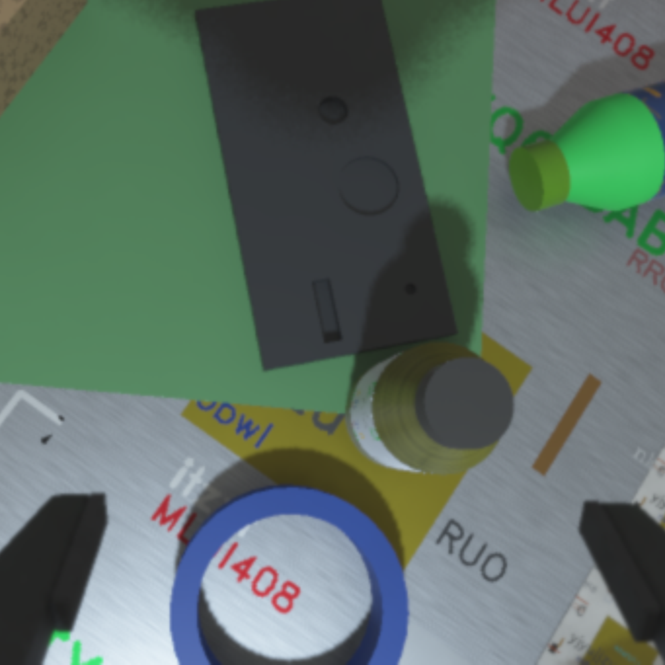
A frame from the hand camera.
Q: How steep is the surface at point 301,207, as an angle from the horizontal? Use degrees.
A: 0°
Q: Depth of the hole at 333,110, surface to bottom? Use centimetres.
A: 0.6 centimetres
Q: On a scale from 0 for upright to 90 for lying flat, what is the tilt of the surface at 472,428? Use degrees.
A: 90°
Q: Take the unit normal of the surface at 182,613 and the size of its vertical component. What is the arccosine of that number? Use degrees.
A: 0°
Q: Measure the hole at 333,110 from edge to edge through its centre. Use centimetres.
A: 1.4 centimetres
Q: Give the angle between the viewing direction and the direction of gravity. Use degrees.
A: 12°
